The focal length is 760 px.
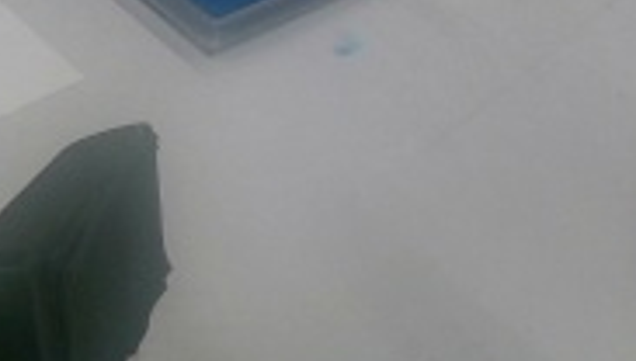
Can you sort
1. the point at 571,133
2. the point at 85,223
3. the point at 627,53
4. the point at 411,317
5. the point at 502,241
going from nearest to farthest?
the point at 85,223, the point at 411,317, the point at 502,241, the point at 571,133, the point at 627,53

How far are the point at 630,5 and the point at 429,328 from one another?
0.638ft

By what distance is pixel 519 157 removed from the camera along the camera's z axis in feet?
0.75

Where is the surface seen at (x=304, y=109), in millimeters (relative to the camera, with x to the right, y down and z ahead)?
(-4, -21, 226)

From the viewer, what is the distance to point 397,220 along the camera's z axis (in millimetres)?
204

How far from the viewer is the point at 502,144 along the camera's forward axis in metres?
0.23

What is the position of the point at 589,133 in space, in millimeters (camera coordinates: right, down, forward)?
(89, -15, 244)

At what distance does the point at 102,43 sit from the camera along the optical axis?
8.95 inches

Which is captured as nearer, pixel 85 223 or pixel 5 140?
pixel 85 223

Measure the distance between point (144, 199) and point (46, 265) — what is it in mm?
24

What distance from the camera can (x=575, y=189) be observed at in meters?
0.23

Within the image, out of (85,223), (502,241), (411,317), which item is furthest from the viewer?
(502,241)

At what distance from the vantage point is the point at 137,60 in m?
0.23

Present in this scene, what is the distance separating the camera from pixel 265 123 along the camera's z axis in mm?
218

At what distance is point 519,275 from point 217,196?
8.2cm

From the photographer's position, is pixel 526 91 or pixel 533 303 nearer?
pixel 533 303

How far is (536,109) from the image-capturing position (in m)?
0.25

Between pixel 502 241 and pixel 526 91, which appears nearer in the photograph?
pixel 502 241

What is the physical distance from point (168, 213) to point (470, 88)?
0.369ft

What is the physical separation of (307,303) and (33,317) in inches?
4.62

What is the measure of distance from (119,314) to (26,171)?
4.69 inches

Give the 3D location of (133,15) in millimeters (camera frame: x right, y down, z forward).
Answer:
(-58, -52, 238)

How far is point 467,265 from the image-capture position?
198 mm
